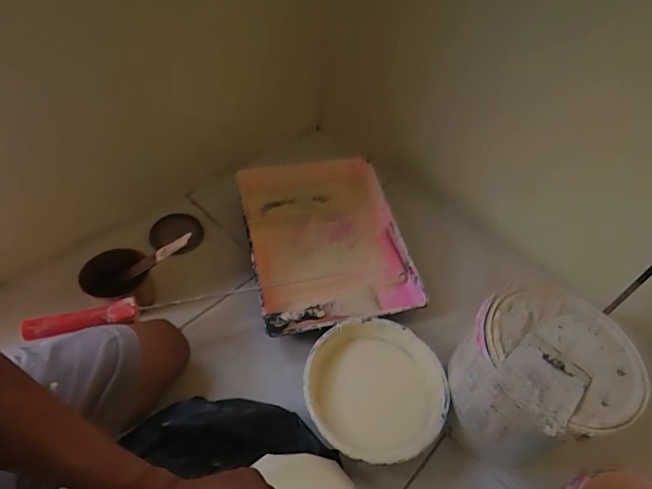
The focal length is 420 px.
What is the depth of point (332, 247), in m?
0.742
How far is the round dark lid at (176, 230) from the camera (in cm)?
80.6
